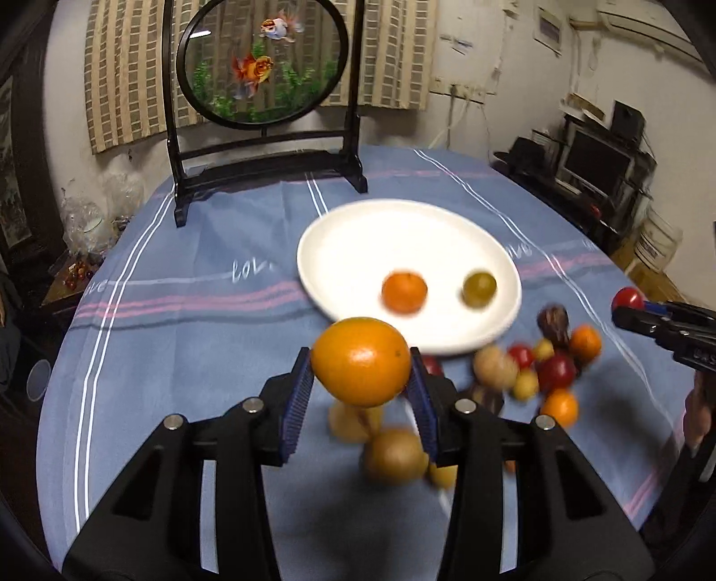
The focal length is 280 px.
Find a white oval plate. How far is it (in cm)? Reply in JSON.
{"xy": [348, 250], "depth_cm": 33.7}
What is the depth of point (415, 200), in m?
0.465
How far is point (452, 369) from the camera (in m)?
0.229
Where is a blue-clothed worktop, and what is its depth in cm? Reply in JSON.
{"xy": [179, 313], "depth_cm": 24.4}
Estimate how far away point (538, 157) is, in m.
1.037
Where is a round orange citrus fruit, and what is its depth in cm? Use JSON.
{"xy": [360, 359], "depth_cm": 10.0}
